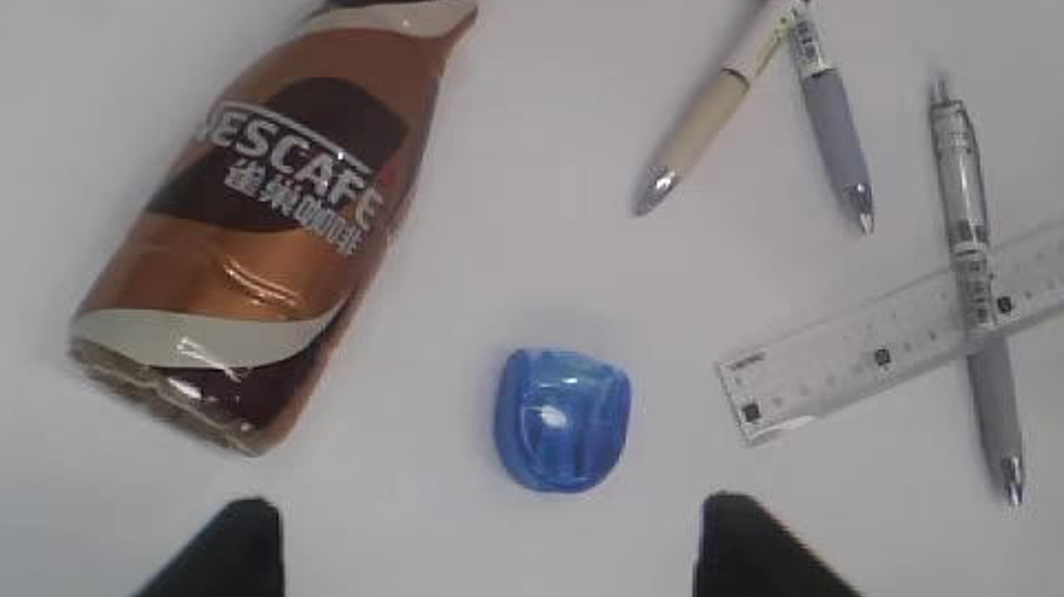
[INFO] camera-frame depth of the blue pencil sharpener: 30 cm.
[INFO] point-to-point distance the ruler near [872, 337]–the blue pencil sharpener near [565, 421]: 12 cm.
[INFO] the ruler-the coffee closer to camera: The coffee.
